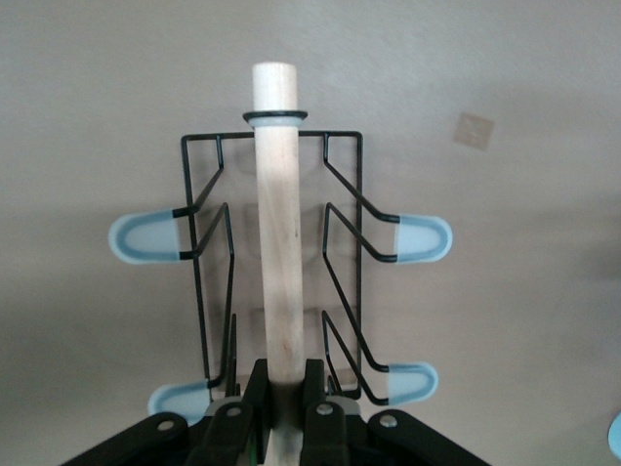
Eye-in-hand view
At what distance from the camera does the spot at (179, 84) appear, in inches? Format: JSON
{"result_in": 10.8}
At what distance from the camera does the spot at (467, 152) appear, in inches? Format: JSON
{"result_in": 12.0}
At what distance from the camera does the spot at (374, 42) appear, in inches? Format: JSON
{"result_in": 11.0}
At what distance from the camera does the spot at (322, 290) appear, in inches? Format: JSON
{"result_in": 12.7}
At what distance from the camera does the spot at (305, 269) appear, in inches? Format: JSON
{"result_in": 12.5}
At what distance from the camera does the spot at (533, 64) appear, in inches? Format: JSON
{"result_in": 11.5}
